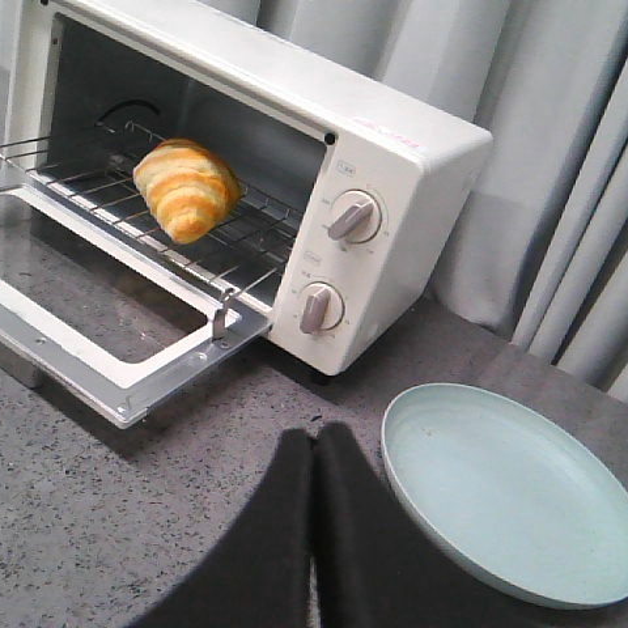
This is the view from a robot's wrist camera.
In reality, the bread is 69 mm wide.
